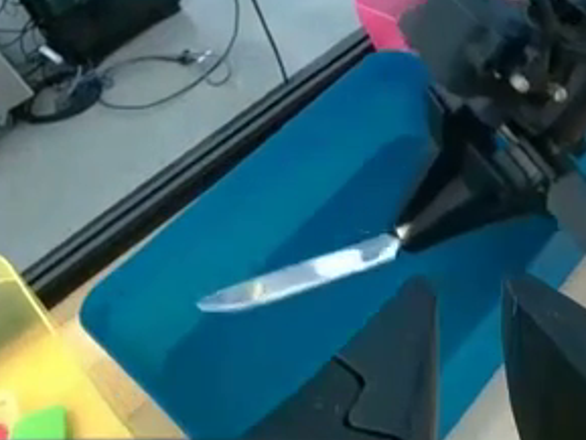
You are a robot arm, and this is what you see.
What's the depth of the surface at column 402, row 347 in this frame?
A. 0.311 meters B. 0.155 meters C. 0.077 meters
C
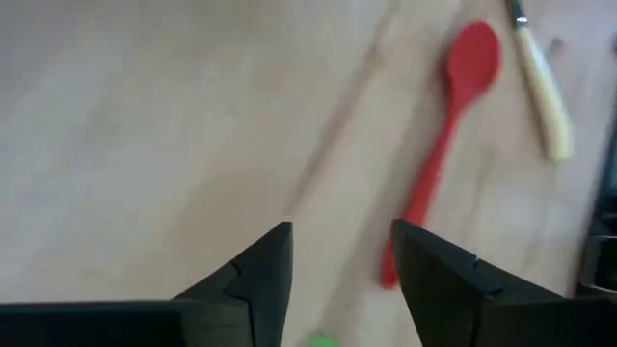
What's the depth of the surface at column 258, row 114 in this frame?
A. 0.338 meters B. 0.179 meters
B
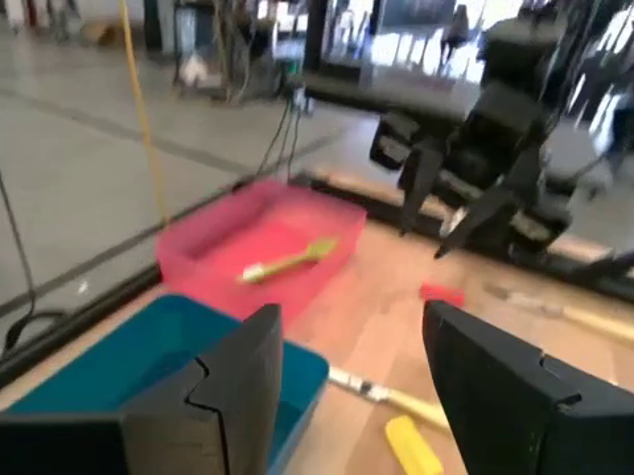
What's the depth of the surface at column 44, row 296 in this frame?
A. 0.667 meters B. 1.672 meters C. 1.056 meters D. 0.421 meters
B
